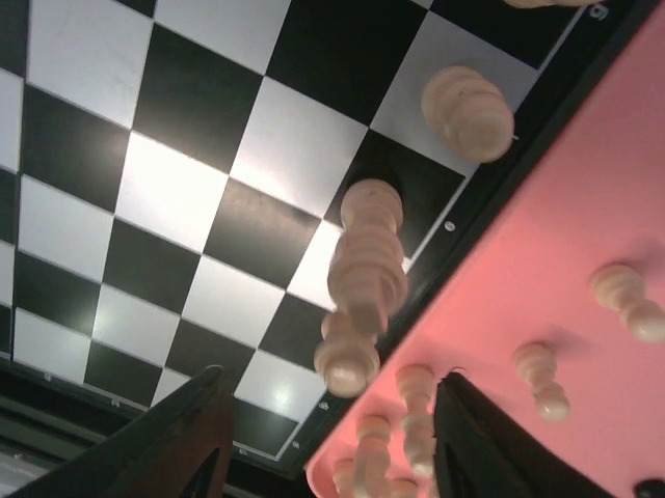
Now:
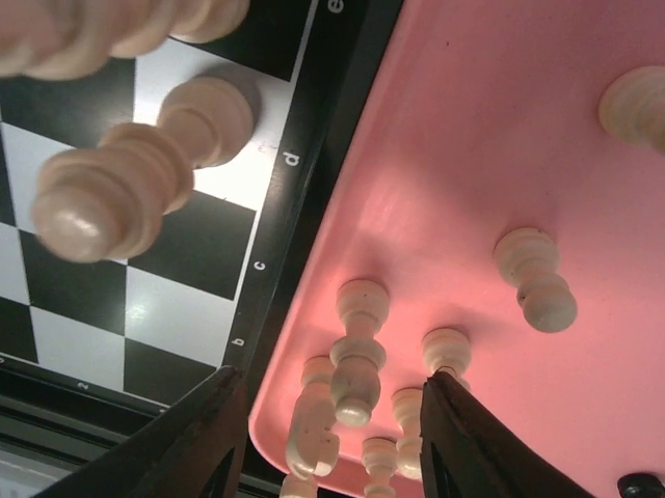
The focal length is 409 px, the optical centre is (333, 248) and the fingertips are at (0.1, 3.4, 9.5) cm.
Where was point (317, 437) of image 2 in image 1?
[379, 480]
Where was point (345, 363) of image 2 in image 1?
[416, 432]
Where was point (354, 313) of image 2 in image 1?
[414, 393]
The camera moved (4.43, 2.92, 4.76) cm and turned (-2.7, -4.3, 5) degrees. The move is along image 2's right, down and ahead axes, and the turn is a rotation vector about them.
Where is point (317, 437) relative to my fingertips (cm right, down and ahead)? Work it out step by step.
Match in image 1: (379, 480)
Lens distortion: small
With the camera's turn undone = (379, 480) rotated by (2.7, 4.3, -5) degrees = (428, 452)
Parallax in x = 428 - 317 = 111 px
Pixels from centre = 428 - 333 = 95 px
Depth = (focal length * move right - pixels from centre * move ahead) / parallax = (409 * 4.43 - 95 * 4.76) / 111 = (1811.87 - 452.2) / 111 = 1359.67 / 111 = 12.2 cm
Right of the camera = (x - centre x) * depth / focal length = (317 - 333) * 12.2 / 409 = -0.5 cm
Down from the camera = (y - centre y) * depth / focal length = (437 - 248) * 12.2 / 409 = 5.6 cm
From the fingertips = (right, down, depth) - fingertips = (-0.5, 5.6, 12.2) - (0.1, 3.4, 9.5) = (-0.6, 2.2, 2.7) cm
Would closing now pinch that exact spot? no
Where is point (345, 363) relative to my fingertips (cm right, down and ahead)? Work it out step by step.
Match in image 1: (416, 432)
Lens distortion: small
With the camera's turn undone = (416, 432) rotated by (2.7, 4.3, -5) degrees = (462, 403)
Parallax in x = 462 - 345 = 117 px
Pixels from centre = 462 - 333 = 129 px
Depth = (focal length * move right - pixels from centre * move ahead) / parallax = (409 * 4.43 - 129 * 4.76) / 117 = (1811.87 - 614.04) / 117 = 1197.83 / 117 = 10.2 cm
Right of the camera = (x - centre x) * depth / focal length = (345 - 333) * 10.2 / 409 = 0.3 cm
Down from the camera = (y - centre y) * depth / focal length = (363 - 248) * 10.2 / 409 = 2.9 cm
From the fingertips = (right, down, depth) - fingertips = (0.3, 2.9, 10.2) - (0.1, 3.4, 9.5) = (0.2, -0.5, 0.7) cm
Would closing now pinch that exact spot? maybe
